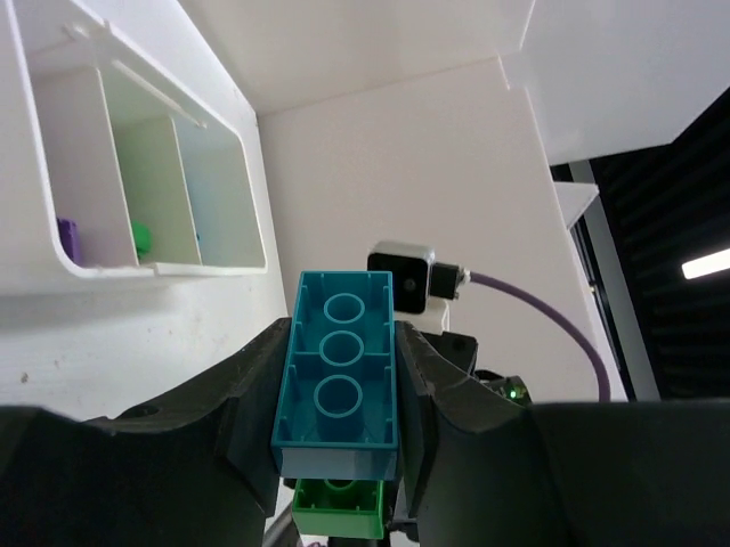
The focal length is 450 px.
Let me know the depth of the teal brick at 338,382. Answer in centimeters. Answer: 11.6 cm.
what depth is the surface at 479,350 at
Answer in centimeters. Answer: About 80.7 cm.
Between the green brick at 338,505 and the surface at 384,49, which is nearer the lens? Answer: That's the green brick at 338,505.
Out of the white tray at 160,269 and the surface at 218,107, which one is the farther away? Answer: My answer is the surface at 218,107.
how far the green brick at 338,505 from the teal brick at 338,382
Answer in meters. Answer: That's roughly 0.068 m.
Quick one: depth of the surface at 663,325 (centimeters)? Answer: Somewhere near 365.0 cm.
